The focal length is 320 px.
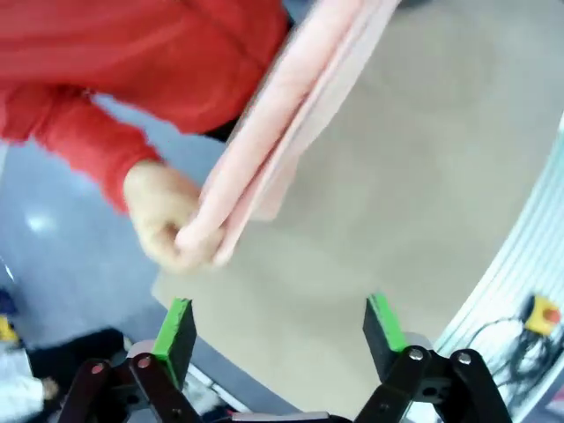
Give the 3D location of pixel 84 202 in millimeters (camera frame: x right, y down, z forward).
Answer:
(-1394, -101, 1967)

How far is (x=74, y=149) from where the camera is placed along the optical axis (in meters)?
0.40

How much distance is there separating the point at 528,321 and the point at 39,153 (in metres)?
3.18

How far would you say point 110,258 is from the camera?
1.91 meters

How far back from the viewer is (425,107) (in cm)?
55.5

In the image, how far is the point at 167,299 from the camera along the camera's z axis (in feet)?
2.42

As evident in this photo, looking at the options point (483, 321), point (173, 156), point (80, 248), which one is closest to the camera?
point (483, 321)

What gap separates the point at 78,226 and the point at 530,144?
248.4 centimetres

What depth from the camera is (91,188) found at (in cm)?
194.1

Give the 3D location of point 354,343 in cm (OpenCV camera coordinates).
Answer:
(15.2, 26.3, 61.8)

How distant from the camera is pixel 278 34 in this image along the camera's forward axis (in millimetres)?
607

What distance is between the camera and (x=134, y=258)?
72.84 inches

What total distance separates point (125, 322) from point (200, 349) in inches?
23.41

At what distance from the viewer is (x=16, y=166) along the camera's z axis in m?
2.27

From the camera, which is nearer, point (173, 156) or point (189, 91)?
point (189, 91)

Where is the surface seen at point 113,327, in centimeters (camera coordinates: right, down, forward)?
(-116.6, 76.8, 191.8)

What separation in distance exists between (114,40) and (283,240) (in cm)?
47.6

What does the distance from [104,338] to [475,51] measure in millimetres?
2246

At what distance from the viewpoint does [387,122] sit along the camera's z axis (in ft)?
1.90

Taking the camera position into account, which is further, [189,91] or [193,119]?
[193,119]

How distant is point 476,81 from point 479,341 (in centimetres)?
62.0

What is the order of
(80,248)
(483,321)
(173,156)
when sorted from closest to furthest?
1. (483,321)
2. (173,156)
3. (80,248)

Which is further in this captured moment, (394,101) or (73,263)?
(73,263)
